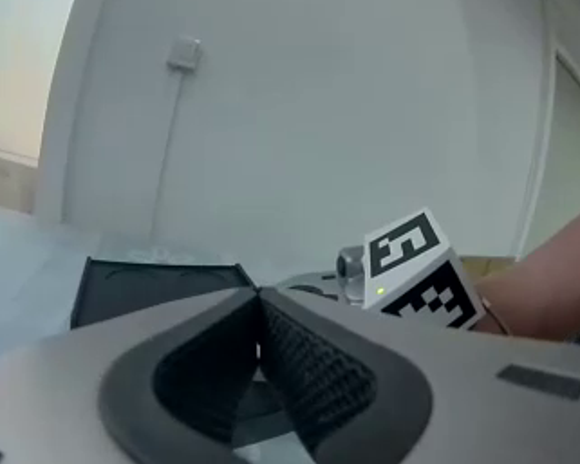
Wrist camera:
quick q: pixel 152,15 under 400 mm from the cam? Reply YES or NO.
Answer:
NO
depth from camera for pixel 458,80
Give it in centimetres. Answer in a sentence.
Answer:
In camera coordinates, pixel 458,80 has a depth of 98.7 cm.
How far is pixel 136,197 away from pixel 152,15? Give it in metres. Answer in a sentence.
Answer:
The segment joining pixel 136,197 and pixel 152,15 has a length of 0.560 m.
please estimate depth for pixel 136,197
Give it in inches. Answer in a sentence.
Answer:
The range from the camera to pixel 136,197 is 29.1 in.
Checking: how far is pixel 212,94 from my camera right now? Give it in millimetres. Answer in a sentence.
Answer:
In this image, the depth of pixel 212,94 is roughly 701 mm.
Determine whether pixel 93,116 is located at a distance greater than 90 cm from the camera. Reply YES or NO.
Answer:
NO
